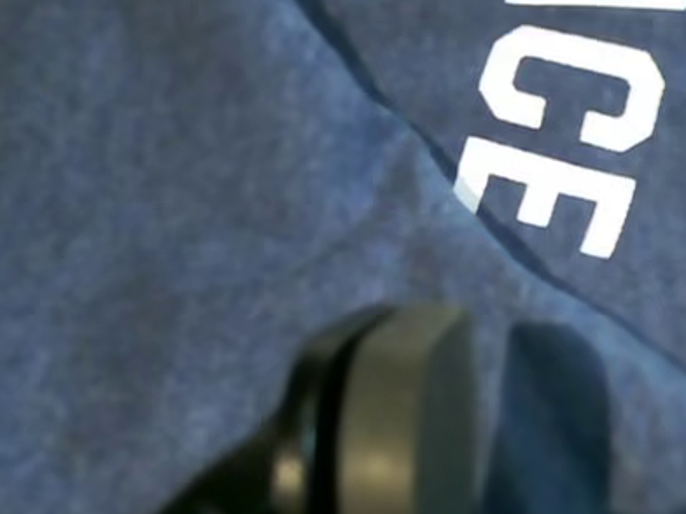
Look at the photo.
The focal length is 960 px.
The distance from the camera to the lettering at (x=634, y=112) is 0.183 m.
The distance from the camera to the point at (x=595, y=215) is 0.169 m.
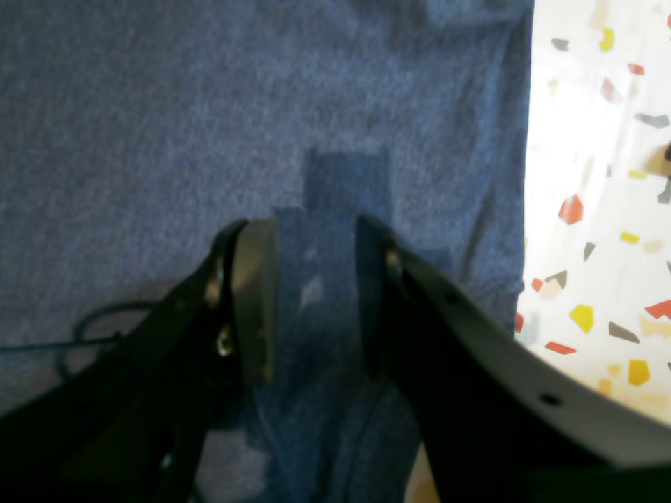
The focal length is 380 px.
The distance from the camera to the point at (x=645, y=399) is 0.206 m.
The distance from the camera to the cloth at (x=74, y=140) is 0.154 m.
